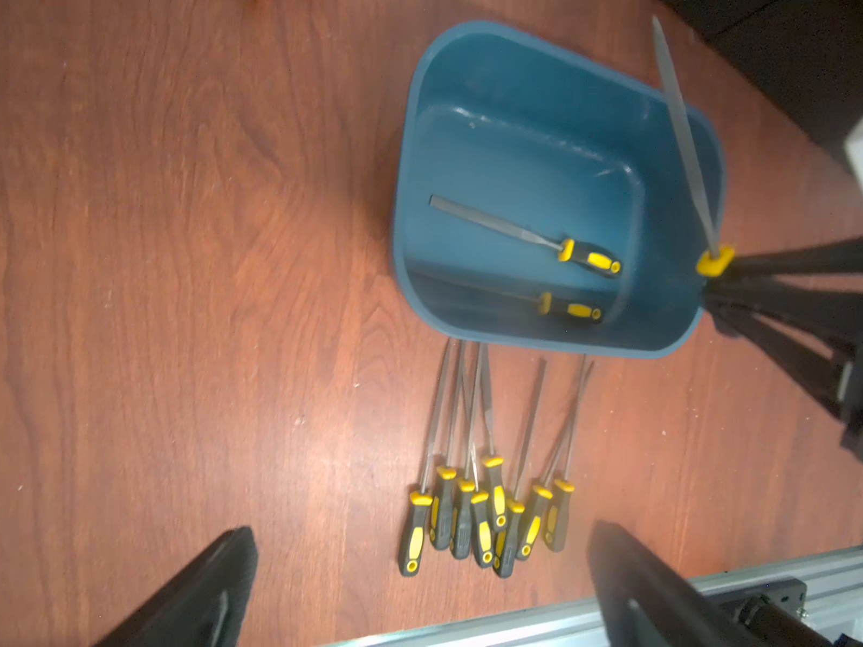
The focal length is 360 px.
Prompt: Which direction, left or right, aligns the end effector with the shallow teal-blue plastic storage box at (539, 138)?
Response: Looks like right.

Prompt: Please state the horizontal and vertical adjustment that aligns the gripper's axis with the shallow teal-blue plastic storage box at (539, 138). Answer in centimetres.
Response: Move 9.0 cm right and 8.5 cm up.

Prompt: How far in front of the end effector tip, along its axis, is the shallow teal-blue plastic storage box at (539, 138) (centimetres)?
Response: Roughly 25.9 cm.

